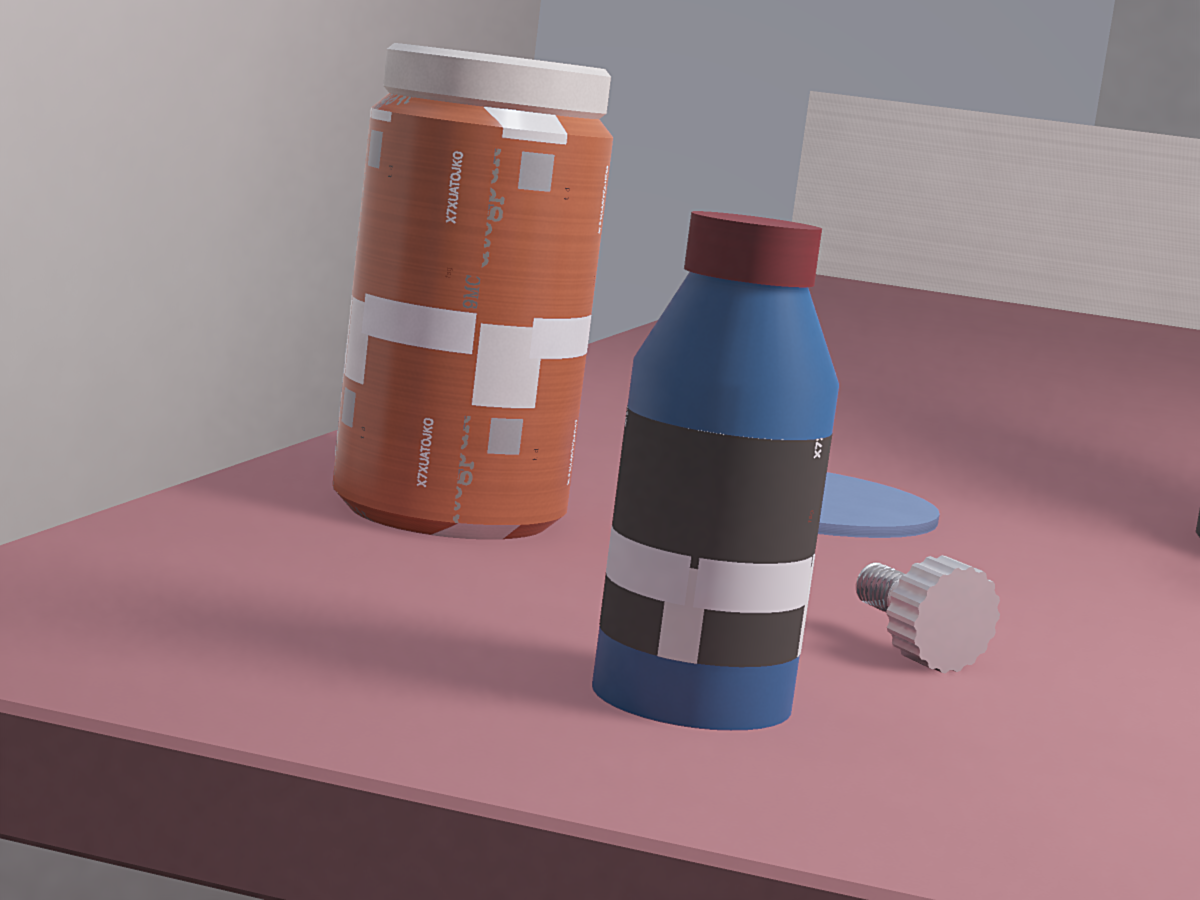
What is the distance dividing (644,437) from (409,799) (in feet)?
0.34

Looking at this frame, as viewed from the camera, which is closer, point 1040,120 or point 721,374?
point 721,374

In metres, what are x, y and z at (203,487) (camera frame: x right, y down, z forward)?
(-0.124, 0.012, 0.646)

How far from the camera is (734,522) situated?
17.94 inches

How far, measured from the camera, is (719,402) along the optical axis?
1.481 feet

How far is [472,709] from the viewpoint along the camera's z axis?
45.8 cm

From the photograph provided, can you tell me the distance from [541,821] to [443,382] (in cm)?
23.0

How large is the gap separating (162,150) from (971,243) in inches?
31.13

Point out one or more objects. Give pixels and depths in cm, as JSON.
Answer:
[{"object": "bolt", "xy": [934, 610], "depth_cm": 53.0}]

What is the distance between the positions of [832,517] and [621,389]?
0.898ft

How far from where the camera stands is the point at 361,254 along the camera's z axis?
2.039 ft

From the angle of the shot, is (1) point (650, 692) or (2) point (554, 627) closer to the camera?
(1) point (650, 692)

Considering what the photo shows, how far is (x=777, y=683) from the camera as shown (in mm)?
470

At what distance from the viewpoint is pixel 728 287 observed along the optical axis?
18.00 inches

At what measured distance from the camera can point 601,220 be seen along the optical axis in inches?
24.73

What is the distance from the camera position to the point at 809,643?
1.804 feet

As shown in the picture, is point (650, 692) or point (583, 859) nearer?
point (583, 859)

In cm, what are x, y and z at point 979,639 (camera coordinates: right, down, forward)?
(10.0, 5.0, 54.0)
